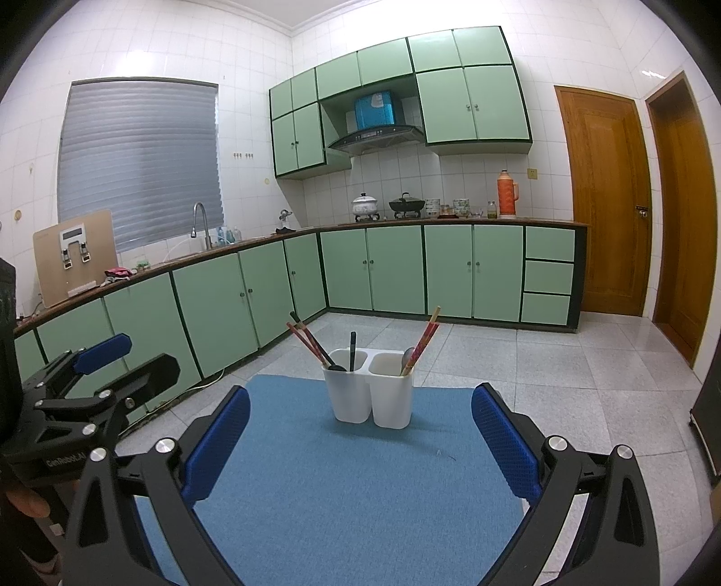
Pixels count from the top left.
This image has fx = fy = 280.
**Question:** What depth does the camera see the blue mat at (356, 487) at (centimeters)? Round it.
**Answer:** Approximately 34 cm

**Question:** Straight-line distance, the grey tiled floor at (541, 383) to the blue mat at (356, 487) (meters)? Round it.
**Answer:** Approximately 1.29 m

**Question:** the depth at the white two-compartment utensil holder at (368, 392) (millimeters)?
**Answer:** Approximately 455 mm

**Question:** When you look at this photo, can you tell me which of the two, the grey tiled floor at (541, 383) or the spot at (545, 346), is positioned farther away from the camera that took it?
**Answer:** The spot at (545, 346)

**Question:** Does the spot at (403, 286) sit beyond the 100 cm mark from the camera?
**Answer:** Yes

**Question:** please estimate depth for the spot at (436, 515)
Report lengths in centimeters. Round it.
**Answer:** Approximately 28 cm

